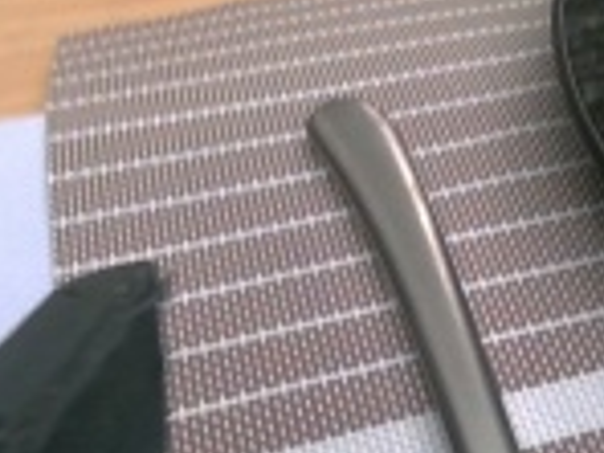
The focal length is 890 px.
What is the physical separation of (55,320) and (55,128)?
0.128 metres

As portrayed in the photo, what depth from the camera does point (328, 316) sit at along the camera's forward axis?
0.172m

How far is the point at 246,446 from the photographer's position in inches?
6.10

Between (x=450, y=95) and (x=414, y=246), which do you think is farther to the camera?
(x=450, y=95)

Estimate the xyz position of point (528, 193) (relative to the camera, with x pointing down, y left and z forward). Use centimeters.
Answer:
(-0.7, -4.9, 18.8)

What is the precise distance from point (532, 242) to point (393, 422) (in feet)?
0.165

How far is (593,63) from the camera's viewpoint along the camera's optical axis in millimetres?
181

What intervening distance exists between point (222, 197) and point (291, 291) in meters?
0.030

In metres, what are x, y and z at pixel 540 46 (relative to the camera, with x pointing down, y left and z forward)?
(-0.045, -0.060, 0.218)

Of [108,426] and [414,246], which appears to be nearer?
[108,426]

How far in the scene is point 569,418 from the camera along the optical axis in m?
0.153

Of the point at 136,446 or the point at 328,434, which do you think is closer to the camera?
the point at 136,446

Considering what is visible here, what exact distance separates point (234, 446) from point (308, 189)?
0.062 meters

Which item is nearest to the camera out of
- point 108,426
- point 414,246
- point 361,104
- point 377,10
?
point 108,426

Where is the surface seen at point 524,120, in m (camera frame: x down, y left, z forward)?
(-0.024, -0.052, 0.202)

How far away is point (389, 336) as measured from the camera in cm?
16.7

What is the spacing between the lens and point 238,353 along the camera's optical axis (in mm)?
168

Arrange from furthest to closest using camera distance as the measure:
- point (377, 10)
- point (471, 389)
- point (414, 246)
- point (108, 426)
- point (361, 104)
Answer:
1. point (377, 10)
2. point (361, 104)
3. point (414, 246)
4. point (471, 389)
5. point (108, 426)

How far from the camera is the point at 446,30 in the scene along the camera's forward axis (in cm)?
22.8

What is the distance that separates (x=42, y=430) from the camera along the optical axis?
71mm

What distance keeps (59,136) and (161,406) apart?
123mm

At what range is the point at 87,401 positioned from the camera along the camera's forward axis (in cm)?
7.8
